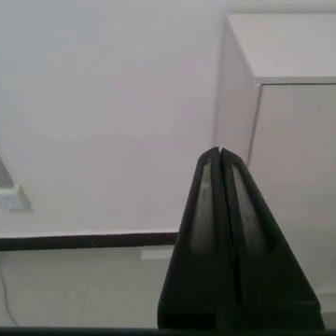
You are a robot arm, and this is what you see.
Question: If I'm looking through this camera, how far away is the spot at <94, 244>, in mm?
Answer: 1046 mm

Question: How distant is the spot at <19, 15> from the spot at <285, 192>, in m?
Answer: 0.563 m

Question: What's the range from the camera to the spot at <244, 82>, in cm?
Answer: 40.7 cm

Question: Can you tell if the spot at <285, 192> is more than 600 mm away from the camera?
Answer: no

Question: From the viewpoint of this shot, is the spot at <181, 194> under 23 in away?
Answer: no

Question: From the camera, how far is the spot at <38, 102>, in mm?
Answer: 700 mm

